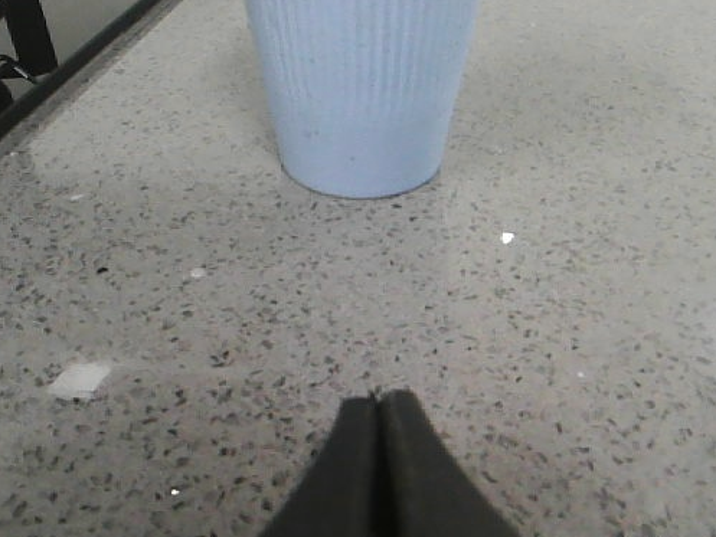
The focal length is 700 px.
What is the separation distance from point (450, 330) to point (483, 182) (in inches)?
2.94

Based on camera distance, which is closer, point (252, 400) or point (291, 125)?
point (252, 400)

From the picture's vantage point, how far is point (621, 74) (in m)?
0.31

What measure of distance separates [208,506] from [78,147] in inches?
6.25

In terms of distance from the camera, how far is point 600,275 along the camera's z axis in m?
0.20

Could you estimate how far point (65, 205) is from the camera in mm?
226

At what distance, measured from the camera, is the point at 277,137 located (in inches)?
9.40

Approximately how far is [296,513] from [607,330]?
0.13 meters

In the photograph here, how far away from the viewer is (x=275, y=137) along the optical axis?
0.24 m

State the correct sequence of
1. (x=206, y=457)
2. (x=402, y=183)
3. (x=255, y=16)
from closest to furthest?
(x=206, y=457) → (x=255, y=16) → (x=402, y=183)

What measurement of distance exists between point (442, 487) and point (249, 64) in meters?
0.27

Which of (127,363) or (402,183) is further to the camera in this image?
(402,183)

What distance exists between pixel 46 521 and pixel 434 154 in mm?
151

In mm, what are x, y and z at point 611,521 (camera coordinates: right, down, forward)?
(51, 51, 141)

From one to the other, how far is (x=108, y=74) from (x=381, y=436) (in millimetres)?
257

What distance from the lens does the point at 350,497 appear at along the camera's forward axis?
7.6 centimetres

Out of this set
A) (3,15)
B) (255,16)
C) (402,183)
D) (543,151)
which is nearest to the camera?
(255,16)

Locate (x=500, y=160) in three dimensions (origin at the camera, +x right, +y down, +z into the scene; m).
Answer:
(0.051, -0.039, 0.250)

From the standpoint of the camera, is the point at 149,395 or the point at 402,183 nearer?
the point at 149,395

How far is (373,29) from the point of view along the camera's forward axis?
186 millimetres

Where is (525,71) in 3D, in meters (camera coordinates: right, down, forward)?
(0.075, -0.088, 0.312)

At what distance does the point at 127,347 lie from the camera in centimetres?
17.7

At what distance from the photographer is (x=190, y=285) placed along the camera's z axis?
196 millimetres
